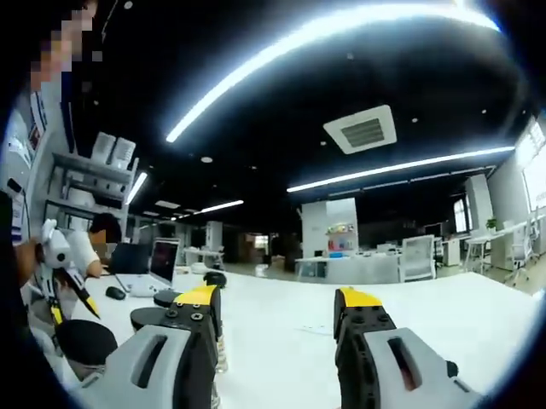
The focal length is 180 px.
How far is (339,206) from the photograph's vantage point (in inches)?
166.40

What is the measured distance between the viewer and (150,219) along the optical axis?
16.025 ft

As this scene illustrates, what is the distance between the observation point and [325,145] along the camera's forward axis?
2.77 meters

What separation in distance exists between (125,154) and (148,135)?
0.85 metres

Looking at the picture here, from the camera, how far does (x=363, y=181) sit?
442.3cm

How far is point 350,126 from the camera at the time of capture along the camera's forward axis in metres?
2.10

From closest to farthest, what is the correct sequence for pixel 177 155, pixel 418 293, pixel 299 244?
pixel 418 293, pixel 177 155, pixel 299 244

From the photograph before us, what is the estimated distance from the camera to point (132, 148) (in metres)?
1.79

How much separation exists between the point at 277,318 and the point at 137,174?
4.60 m

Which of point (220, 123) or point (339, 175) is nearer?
point (220, 123)

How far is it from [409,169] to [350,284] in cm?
411.1

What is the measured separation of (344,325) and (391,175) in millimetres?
4942

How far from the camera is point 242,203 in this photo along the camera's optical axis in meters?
5.53

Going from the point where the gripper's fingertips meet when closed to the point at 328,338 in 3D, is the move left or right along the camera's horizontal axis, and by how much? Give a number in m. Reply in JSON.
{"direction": "right", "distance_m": 0.115}

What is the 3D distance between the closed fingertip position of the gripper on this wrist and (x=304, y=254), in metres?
5.47

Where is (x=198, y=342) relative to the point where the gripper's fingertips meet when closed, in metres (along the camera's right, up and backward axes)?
(-0.045, -0.003, 0.074)

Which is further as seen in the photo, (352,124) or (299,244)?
(299,244)

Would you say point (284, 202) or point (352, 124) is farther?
point (284, 202)

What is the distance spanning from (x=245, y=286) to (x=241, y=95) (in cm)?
198.0

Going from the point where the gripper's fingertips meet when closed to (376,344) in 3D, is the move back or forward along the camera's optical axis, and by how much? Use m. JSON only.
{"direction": "back", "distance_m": 0.085}

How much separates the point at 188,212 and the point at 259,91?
4.65m

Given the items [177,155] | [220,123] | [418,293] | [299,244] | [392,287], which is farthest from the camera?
[299,244]

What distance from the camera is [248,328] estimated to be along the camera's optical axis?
41.0cm

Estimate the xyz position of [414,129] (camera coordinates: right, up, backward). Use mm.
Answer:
(2141, 1177, -2004)

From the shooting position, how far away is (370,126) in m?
2.04

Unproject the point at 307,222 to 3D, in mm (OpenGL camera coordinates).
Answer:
(965, -549, -5555)

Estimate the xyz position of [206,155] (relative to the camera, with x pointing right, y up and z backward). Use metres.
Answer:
(-1.336, 0.944, -3.125)
